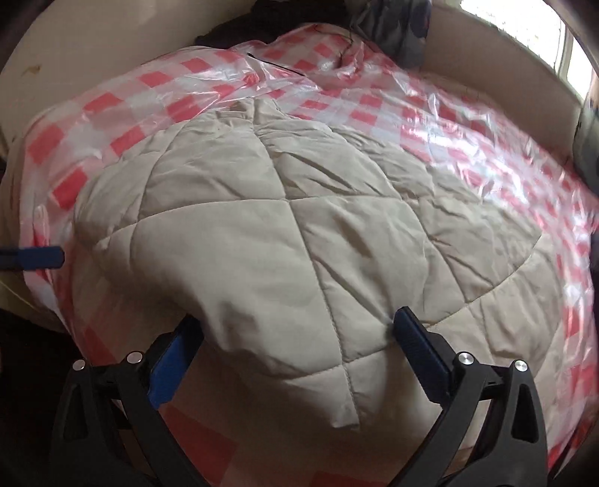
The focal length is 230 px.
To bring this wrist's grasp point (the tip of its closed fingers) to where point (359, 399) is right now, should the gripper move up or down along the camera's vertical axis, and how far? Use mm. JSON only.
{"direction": "down", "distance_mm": 32}

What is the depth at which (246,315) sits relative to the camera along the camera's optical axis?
8.8 centimetres

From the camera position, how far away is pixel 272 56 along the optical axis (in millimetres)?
531

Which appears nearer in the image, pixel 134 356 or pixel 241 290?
pixel 134 356

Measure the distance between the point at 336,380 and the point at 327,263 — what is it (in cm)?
5.4

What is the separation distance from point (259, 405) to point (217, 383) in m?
0.032

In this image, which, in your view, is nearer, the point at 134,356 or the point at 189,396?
the point at 134,356

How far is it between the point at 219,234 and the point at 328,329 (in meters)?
0.066

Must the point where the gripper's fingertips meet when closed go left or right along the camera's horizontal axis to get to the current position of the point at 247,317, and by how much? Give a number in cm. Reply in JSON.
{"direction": "left", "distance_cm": 2.2}

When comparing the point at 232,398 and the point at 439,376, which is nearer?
the point at 439,376

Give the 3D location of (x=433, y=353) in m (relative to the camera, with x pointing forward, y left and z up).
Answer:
(0.068, -0.051, -0.041)

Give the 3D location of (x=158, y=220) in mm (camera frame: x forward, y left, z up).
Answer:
(110, 77, 13)

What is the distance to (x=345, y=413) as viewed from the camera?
0.261 ft

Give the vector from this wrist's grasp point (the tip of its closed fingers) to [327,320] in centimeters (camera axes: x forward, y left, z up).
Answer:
(-3.3, -1.2, 0.3)

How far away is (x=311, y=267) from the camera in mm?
108

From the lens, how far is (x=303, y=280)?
0.103 m

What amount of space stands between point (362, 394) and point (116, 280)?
0.489 ft

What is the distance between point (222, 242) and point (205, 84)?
42.4 cm

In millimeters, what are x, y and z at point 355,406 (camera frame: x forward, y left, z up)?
(81, -25, -72)

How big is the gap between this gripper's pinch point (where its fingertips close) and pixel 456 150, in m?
0.474

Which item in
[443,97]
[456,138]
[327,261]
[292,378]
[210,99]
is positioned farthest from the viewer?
[443,97]

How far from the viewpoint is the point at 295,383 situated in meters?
0.082

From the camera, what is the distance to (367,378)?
87 mm

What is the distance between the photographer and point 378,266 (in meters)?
0.114

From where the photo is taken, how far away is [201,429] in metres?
0.108

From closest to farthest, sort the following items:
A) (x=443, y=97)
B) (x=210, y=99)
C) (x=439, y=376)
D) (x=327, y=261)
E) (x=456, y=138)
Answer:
(x=439, y=376) < (x=327, y=261) < (x=210, y=99) < (x=456, y=138) < (x=443, y=97)
